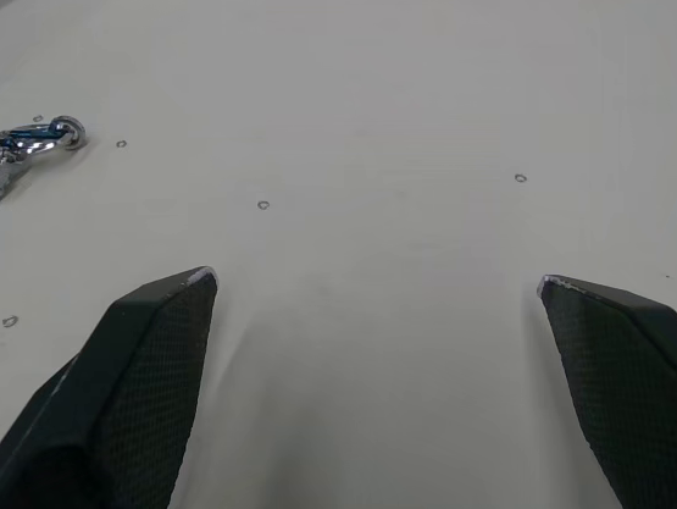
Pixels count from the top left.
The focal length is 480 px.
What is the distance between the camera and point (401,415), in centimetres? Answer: Roughly 9.5 cm from the viewpoint.
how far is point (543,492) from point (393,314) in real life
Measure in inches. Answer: My estimate is 1.8 in.
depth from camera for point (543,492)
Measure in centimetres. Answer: Depth: 8.3 cm.
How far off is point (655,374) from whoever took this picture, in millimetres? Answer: About 65 mm.
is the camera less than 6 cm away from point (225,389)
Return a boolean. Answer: false
